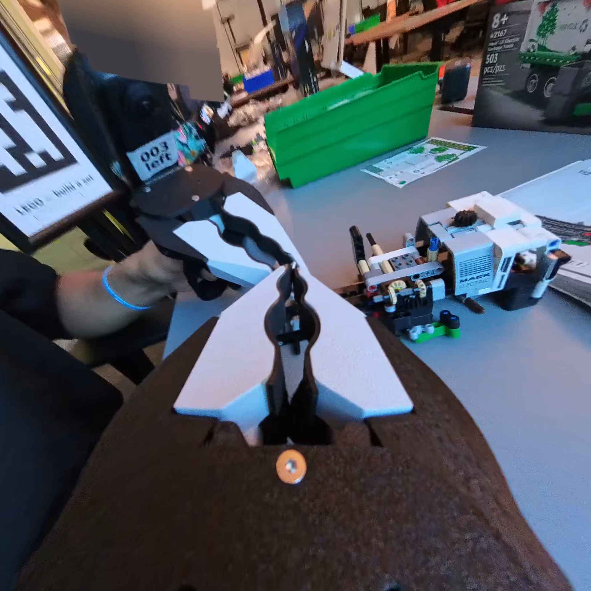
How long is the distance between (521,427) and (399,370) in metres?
0.128

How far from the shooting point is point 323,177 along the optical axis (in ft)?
1.559

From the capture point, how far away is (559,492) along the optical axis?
0.119 meters

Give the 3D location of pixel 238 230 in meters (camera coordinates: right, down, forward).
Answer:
(-0.046, -0.053, 0.203)

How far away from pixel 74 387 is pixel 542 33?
0.691 m

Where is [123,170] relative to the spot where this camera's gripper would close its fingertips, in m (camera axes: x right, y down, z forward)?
(-0.138, -0.085, 0.047)

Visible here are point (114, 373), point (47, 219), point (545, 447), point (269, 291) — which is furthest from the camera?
point (114, 373)

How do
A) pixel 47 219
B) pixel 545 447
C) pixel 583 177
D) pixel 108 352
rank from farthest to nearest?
pixel 47 219 → pixel 108 352 → pixel 583 177 → pixel 545 447

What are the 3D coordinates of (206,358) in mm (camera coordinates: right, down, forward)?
(-28, 20, 78)

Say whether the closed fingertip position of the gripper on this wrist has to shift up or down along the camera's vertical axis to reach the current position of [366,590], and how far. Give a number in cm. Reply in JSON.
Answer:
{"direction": "down", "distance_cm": 5.8}

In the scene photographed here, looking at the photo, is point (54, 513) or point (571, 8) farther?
point (571, 8)

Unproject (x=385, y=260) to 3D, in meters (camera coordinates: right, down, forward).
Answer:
(0.073, -0.028, 0.200)

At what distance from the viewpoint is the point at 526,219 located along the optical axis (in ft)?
0.528

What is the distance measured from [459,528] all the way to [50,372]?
356 mm

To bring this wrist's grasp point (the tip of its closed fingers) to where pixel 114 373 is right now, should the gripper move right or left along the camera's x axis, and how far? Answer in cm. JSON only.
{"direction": "left", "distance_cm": 64.9}

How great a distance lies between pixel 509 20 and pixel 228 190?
450mm

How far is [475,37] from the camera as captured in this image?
380.4 cm

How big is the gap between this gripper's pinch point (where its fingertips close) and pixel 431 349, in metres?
0.122

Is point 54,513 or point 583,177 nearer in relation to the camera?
point 54,513

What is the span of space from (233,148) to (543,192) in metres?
0.981

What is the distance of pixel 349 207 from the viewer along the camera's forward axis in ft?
1.213

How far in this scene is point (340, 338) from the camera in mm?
86

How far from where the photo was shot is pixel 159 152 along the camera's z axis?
0.639 feet

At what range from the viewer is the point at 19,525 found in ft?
0.602

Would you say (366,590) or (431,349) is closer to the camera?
(366,590)

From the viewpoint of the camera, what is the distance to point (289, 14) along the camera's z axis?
1017mm

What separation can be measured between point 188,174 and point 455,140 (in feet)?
1.439
